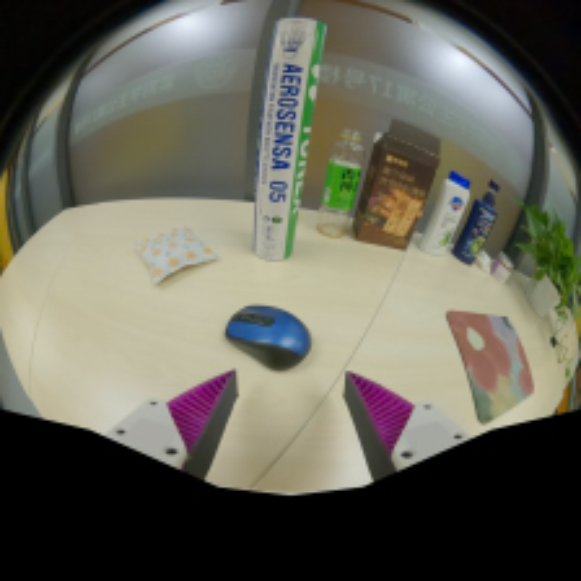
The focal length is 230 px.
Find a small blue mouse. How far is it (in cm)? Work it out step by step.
Location: (276, 338)
Opposite edges: (256, 355), (285, 312)
Span in pixels = √((285 − 256)² + (355 − 312)²) = 52 px
Real span ≈ 5.3 cm
Depth = focal length × real span / span in pixels = 230 × 5.3 / 52 = 23.4 cm
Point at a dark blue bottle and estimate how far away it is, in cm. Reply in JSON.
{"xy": [465, 242], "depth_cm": 42.6}
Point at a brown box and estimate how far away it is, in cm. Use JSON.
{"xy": [403, 167], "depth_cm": 31.5}
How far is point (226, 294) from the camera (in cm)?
29.2
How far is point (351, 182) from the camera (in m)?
0.351
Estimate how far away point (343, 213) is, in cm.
39.4
